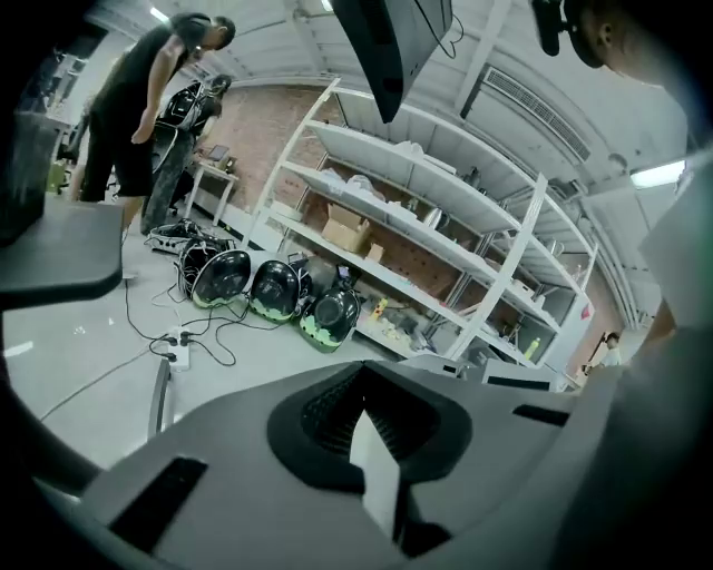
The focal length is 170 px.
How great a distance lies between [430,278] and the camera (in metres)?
1.765

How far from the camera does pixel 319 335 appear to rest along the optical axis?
3.186 feet

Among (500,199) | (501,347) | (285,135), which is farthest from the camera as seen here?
(285,135)

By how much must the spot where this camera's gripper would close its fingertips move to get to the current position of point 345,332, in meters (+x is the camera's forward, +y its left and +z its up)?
(0.894, 0.114, -0.268)

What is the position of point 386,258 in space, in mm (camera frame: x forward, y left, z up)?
(1805, -248, 231)

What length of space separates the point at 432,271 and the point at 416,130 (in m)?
1.405

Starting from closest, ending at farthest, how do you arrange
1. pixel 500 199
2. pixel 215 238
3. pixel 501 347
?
pixel 215 238 < pixel 501 347 < pixel 500 199

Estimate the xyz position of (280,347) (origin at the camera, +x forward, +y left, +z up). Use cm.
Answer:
(86.0, 47.0, -38.5)

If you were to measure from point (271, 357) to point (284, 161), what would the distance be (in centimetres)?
143.0

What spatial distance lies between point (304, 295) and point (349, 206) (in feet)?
3.606

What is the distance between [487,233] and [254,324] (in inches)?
82.90

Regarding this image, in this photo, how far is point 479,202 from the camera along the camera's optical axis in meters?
1.016

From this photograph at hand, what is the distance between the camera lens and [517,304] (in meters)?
1.512

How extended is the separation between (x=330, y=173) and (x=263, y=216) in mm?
1260

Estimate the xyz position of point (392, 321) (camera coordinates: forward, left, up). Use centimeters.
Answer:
(151.4, -27.2, -38.0)

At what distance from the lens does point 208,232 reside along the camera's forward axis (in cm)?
158.5

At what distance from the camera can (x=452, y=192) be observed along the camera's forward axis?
3.726 ft

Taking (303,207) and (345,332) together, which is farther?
(303,207)

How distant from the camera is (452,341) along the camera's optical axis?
5.886ft

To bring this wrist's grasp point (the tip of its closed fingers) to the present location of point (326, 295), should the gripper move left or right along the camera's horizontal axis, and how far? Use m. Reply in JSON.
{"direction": "left", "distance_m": 0.231}

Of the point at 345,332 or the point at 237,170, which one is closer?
the point at 345,332

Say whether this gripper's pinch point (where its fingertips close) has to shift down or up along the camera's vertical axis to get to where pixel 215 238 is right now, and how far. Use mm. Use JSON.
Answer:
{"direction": "up", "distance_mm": 300}

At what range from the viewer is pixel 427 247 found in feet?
5.397

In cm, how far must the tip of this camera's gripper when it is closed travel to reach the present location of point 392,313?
152.1

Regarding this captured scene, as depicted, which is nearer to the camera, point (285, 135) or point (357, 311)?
point (357, 311)

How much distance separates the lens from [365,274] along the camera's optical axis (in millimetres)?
1837

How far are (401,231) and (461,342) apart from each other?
1147 mm
